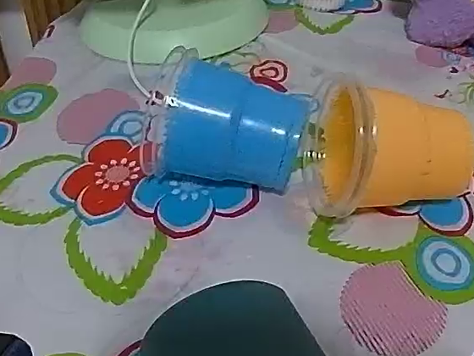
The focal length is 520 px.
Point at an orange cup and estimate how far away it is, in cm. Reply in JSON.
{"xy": [376, 147], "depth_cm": 24.2}
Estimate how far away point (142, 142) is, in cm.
33.7
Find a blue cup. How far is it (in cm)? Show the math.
Location: (216, 124)
Opposite edges: (148, 105), (298, 148)
Size in the image = sqrt((298 - 148)**2 + (148 - 105)**2) = 156 px
Actual size ~ 8.1 cm
Distance from the camera = focal length * actual size / size in the image = 520 * 8.1 / 156 = 27.0 cm
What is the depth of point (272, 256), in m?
0.268
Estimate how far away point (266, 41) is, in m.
0.435
